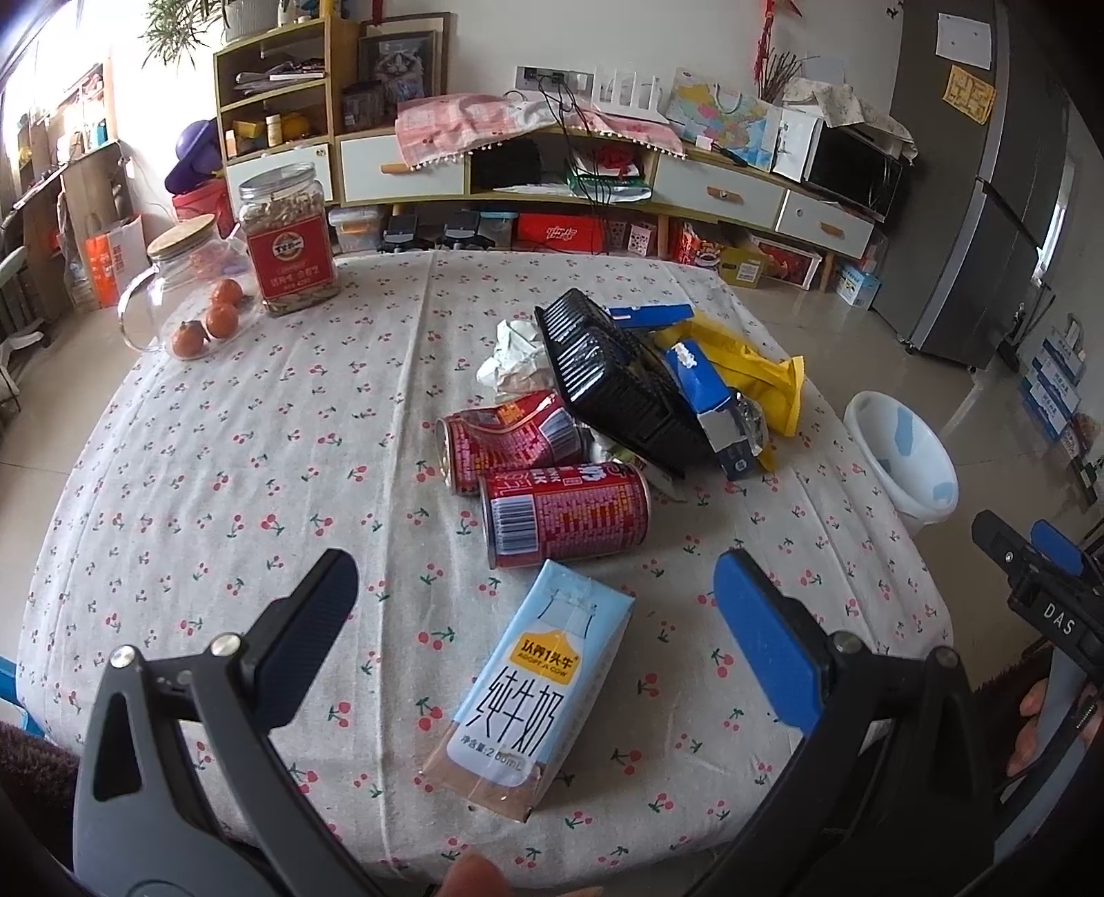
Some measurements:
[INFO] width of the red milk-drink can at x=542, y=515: 4.7 centimeters
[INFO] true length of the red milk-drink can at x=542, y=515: 8.6 centimeters
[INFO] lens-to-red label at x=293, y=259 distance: 35.3 centimeters
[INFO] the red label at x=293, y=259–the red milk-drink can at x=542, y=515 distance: 36.1 centimeters
